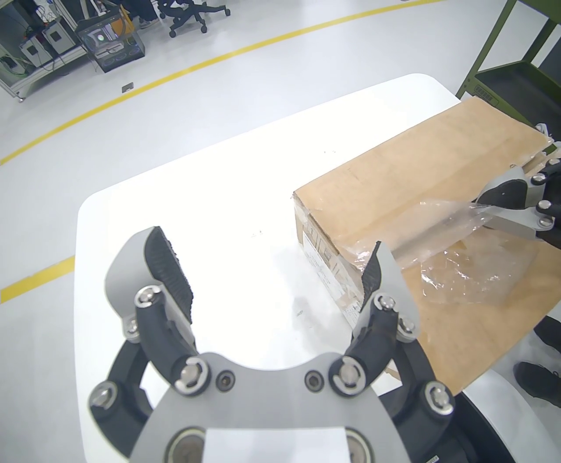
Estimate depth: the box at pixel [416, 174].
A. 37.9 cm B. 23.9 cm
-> B. 23.9 cm
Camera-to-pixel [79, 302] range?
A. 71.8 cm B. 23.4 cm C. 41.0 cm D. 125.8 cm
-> C. 41.0 cm
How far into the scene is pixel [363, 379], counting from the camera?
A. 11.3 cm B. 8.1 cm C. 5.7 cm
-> C. 5.7 cm
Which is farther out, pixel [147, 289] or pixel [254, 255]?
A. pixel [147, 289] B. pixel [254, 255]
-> B. pixel [254, 255]
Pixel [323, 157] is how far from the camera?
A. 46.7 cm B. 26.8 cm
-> A. 46.7 cm
